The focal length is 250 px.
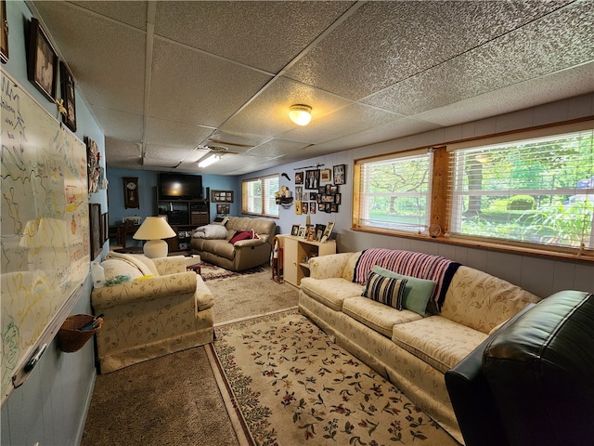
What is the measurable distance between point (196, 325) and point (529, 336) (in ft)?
8.08

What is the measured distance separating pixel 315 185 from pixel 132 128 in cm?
262

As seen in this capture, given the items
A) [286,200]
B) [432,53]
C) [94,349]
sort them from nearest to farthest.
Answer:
1. [432,53]
2. [94,349]
3. [286,200]

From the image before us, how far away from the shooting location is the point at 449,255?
258cm

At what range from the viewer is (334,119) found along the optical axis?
2.34 m

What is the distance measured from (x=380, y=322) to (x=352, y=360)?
1.58ft

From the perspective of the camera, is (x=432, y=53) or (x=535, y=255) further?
(x=535, y=255)

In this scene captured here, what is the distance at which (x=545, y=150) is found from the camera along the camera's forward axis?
6.50ft

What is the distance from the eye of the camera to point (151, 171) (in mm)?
6555

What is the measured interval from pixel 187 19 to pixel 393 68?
3.57ft

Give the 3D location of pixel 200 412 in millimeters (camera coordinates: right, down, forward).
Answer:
(-642, 1262, 1692)

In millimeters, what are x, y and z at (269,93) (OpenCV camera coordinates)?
(-195, -923, 1805)

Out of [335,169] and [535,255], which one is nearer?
[535,255]

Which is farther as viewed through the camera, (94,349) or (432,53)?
(94,349)

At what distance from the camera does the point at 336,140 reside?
315 cm

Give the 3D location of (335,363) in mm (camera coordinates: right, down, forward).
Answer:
(339, 1238, 2229)

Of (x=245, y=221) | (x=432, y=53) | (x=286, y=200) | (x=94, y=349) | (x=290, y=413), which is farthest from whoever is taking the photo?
(x=245, y=221)

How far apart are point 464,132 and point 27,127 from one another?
9.88 ft

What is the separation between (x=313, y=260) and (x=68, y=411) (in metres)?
2.41

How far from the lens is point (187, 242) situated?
6887 mm

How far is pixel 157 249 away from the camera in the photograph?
3402mm

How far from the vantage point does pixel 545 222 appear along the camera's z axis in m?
1.98

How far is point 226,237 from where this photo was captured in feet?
20.8
